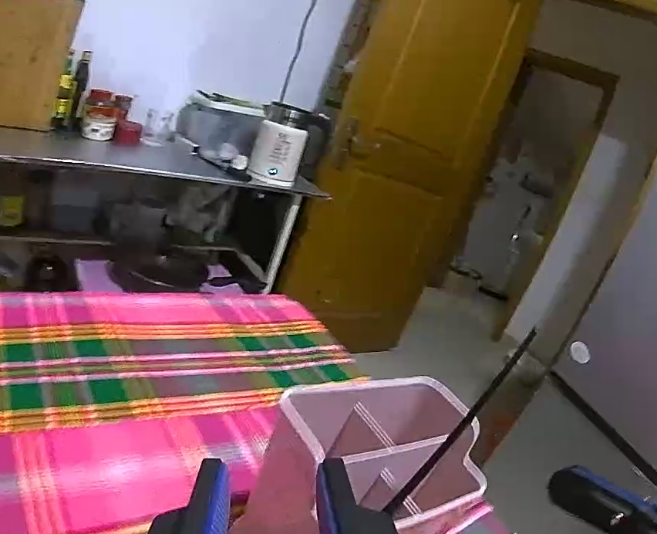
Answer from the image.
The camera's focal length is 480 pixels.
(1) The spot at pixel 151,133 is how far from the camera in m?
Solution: 1.4
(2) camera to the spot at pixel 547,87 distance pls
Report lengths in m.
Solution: 3.2
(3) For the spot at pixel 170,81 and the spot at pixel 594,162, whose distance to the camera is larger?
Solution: spot at pixel 594,162
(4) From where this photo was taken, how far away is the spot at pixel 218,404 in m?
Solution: 0.5
